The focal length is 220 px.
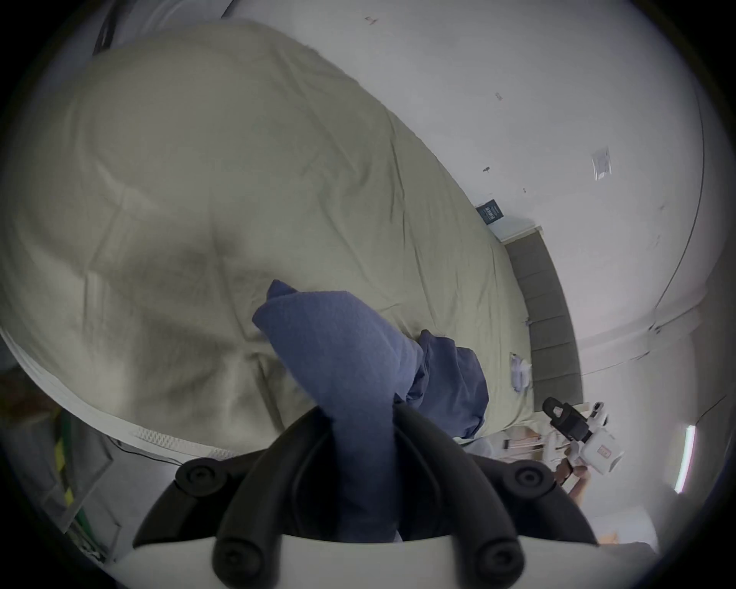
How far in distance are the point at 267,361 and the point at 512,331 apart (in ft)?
3.236

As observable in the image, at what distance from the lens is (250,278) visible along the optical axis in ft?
0.612

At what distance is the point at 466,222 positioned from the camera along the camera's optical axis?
2.563 feet

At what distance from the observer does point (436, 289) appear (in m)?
0.428

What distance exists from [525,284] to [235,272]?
142.8cm

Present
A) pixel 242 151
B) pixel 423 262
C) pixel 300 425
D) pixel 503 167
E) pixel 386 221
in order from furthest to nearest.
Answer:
1. pixel 503 167
2. pixel 423 262
3. pixel 386 221
4. pixel 242 151
5. pixel 300 425

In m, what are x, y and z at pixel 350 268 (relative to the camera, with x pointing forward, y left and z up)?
(0.278, 0.023, 0.034)

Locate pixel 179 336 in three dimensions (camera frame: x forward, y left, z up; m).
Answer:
(0.130, 0.150, -0.033)

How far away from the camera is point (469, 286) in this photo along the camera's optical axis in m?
0.574

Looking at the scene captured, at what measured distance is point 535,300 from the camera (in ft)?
3.365

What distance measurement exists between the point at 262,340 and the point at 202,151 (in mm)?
229

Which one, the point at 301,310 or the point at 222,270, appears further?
the point at 222,270

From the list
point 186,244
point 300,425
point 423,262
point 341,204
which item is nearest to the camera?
point 300,425

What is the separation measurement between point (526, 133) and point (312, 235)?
1.259 meters

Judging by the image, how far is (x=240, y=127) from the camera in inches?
8.08

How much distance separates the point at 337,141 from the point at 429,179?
0.402 m

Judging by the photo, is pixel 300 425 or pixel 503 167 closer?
pixel 300 425

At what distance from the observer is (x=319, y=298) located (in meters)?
0.093

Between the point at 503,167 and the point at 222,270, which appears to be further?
the point at 503,167

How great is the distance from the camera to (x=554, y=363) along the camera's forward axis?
81.1cm

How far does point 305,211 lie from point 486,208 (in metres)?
1.348

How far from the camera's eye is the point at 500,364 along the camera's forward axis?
0.619m

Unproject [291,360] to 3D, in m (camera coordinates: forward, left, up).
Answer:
(0.085, 0.032, -0.027)
